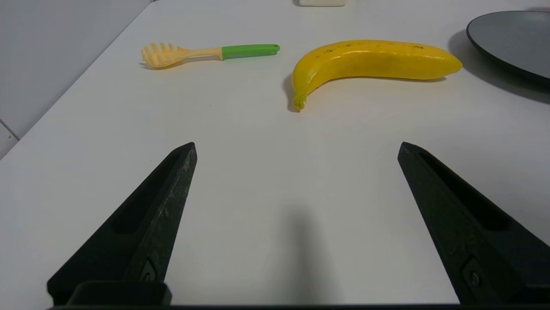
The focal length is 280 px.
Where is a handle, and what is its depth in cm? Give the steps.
Pixel: (252, 50)
Edge pixels: (222, 53), (279, 47)
Size in the image = √((279 − 222)² + (53 − 47)²) = 57 px
Actual size ≈ 8.7 cm
Depth = focal length × actual size / size in the image = 280 × 8.7 / 57 = 42.7 cm
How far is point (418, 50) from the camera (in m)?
0.343
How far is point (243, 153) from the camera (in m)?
0.292
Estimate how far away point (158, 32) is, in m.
0.513
